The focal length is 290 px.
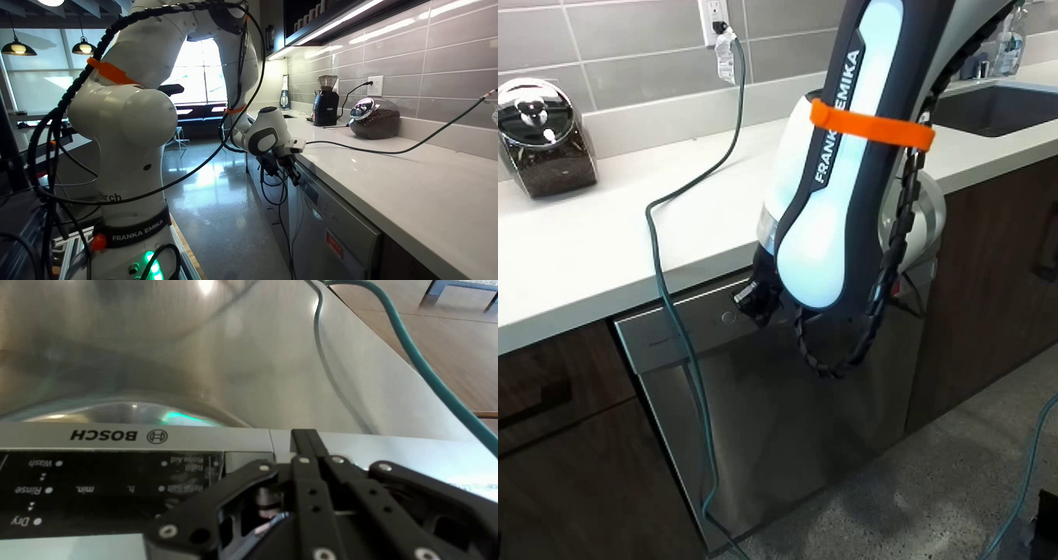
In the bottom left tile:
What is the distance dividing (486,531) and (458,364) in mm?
383

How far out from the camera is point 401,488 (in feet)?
0.364

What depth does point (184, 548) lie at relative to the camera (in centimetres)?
8.4

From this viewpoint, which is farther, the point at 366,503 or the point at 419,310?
the point at 419,310

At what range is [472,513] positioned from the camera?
93 millimetres

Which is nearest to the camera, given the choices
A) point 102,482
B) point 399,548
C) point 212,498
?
point 399,548

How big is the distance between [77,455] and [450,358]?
0.461m

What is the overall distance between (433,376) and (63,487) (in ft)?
0.822

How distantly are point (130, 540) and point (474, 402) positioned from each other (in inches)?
14.38

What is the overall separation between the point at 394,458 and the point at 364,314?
368mm

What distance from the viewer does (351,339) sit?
39.1 centimetres

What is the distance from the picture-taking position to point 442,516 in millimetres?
101

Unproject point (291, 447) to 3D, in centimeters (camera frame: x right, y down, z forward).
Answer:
(2.2, 1.4, 15.4)

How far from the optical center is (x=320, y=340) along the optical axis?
0.374 m

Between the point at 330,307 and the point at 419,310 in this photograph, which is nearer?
the point at 330,307

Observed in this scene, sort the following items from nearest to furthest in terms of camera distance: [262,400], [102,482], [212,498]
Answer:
[212,498], [102,482], [262,400]

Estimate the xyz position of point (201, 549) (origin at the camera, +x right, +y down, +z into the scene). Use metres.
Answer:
(-0.015, 0.039, 0.087)

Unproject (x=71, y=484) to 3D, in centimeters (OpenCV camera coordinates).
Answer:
(-8.8, 3.2, 14.1)

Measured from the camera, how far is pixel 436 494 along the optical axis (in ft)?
0.336

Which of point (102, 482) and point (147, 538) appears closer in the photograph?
point (147, 538)

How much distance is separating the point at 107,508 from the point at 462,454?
241 mm

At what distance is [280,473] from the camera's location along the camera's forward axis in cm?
12.7

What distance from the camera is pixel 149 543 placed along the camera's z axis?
0.259 feet
